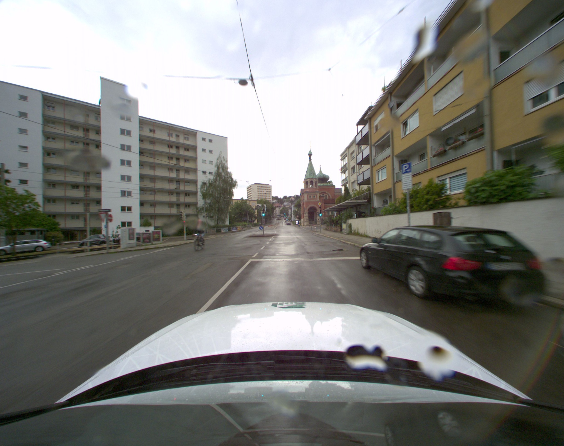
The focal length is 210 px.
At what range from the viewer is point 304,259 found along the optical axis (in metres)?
8.38

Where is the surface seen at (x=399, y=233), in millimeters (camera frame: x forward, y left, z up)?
(5246, -2820, -291)

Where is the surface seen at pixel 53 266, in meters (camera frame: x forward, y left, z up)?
(9.38, 10.33, -1.93)

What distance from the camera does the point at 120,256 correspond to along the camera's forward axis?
36.7 ft

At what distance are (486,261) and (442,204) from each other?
32.0ft

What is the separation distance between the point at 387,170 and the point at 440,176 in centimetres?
714

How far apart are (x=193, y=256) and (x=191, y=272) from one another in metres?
3.87

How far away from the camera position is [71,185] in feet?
128

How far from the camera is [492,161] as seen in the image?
1050 centimetres

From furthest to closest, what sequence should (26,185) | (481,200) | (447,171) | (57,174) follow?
(57,174)
(26,185)
(447,171)
(481,200)

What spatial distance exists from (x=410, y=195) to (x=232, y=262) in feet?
37.6

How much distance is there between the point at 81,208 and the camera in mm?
39826

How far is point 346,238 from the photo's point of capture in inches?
660

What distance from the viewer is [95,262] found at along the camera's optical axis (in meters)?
9.63

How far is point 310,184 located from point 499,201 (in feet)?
201

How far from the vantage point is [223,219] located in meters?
48.6

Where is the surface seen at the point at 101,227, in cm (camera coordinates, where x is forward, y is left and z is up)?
(3568, 3111, -104)

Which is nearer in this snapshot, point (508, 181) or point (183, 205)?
point (508, 181)

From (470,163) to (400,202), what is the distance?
3984mm

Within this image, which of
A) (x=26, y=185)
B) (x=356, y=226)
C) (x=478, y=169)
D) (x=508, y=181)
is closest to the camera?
(x=508, y=181)

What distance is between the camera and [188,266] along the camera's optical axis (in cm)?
761

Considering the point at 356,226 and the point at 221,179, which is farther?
the point at 221,179

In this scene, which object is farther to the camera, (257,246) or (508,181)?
(257,246)
